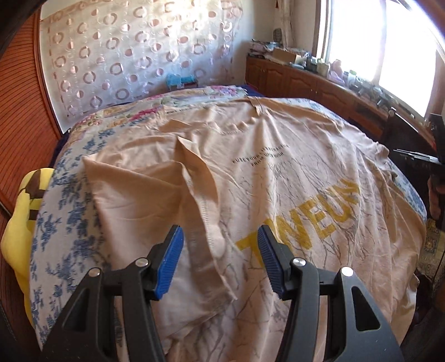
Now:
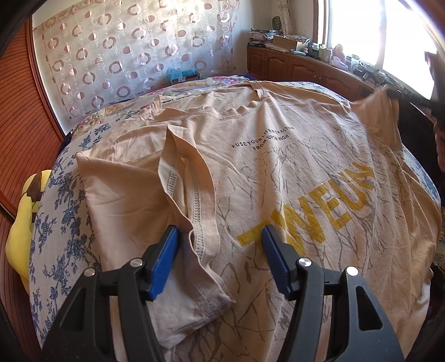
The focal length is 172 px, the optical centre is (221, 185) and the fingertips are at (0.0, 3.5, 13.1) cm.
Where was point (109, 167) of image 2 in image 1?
[118, 174]
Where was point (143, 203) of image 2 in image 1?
[154, 209]
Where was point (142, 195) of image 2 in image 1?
[152, 202]
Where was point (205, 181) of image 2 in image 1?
[211, 192]
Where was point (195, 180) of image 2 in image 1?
[203, 190]
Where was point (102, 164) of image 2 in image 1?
[111, 170]
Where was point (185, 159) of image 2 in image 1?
[193, 172]
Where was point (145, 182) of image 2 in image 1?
[155, 191]
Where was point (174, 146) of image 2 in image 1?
[183, 159]
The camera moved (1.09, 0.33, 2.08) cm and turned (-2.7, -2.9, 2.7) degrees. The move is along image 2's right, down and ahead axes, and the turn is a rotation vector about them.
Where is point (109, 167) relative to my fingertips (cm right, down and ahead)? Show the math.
In image 1: (118, 174)
Lens distortion: too large to triangulate
Depth ≈ 15.5 cm
Right of the camera ≈ -12.0 cm
Down from the camera ≈ -1.9 cm
From the fingertips = (right, down, depth) − fingertips = (-12.0, -1.9, 15.5) − (0.0, 3.5, 13.1) = (-12.0, -5.4, 2.4) cm
Would closing now pinch that exact spot? no
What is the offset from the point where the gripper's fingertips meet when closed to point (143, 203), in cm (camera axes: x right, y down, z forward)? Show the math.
In image 1: (154, 209)
Lens distortion: small
Without the rotation = (154, 209) rotated by (2.7, 2.9, -2.7) degrees = (165, 203)
Parallax in x = 165 − 143 = 22 px
Pixels from centre = 165 − 221 = -56 px
Depth = (focal length × move right − pixels from centre × move ahead) / parallax = (172 × 1.09 − (-56) × 2.08) / 22 = (187.48 − (-116.48)) / 22 = 303.96 / 22 = 13.8 cm
Right of the camera ≈ -6.8 cm
Down from the camera ≈ 1.6 cm
From the fingertips = (right, down, depth) − fingertips = (-6.8, 1.6, 13.8) − (0.0, 3.5, 13.1) = (-6.8, -1.9, 0.7) cm
Would closing now pinch that exact spot? no
